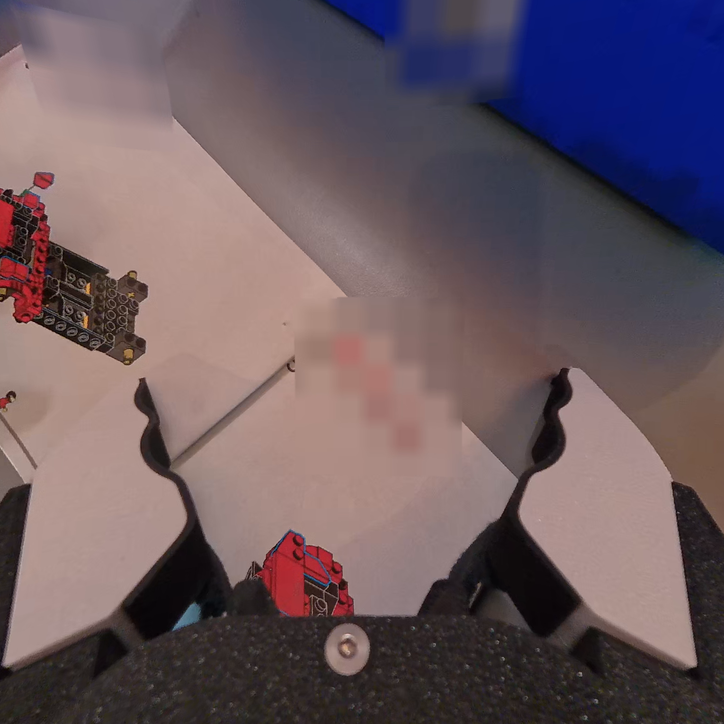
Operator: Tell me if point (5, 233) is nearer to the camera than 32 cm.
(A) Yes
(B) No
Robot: A
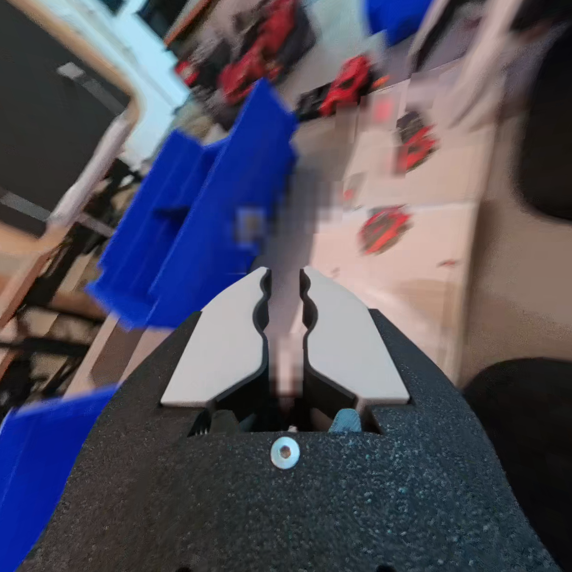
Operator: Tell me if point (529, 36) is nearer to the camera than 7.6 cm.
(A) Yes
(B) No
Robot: B
